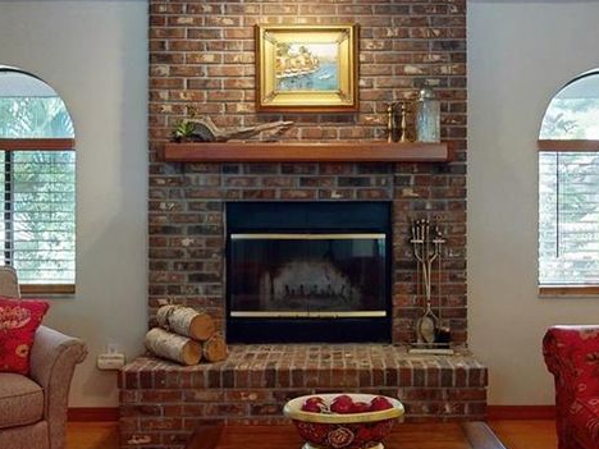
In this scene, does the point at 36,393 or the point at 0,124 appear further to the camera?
the point at 0,124

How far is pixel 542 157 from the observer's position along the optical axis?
454cm

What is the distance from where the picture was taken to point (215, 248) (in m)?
4.34

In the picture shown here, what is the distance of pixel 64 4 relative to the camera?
4.39 meters

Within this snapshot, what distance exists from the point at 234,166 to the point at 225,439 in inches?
81.5

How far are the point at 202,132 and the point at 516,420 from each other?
2484 mm

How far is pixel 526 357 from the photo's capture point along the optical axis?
4430mm

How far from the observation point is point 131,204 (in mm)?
4411

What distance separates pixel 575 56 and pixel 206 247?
249 centimetres

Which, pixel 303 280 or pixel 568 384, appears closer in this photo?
pixel 568 384

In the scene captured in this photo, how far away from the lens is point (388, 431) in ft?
8.00

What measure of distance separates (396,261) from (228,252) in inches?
39.2

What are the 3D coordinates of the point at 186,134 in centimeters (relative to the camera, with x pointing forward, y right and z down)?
(415, -64, -51)

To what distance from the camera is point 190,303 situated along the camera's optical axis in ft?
14.3

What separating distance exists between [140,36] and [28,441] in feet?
7.82

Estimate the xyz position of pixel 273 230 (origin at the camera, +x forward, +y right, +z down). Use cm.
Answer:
(440, -16, 4)

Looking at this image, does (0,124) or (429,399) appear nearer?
(429,399)

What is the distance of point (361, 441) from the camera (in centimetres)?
237

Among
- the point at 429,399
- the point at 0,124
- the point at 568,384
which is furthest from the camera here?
the point at 0,124

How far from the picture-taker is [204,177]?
4328mm

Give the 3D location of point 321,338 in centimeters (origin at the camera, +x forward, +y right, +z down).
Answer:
(442, 14, 68)

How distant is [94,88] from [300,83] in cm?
124

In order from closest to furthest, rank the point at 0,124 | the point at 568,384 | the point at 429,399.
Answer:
the point at 568,384
the point at 429,399
the point at 0,124
